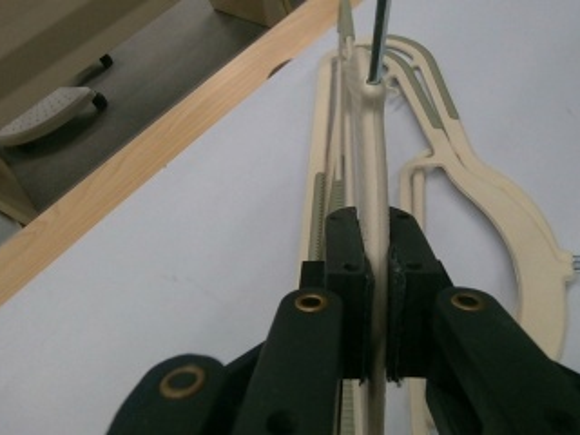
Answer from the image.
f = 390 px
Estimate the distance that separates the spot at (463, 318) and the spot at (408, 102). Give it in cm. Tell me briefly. Just about 23.1 cm.
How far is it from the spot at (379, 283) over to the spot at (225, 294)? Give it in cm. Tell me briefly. I get 16.3 cm.
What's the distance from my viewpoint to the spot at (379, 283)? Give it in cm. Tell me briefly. Depth: 8.5 cm.
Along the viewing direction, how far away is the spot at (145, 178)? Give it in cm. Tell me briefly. The depth is 35.5 cm.
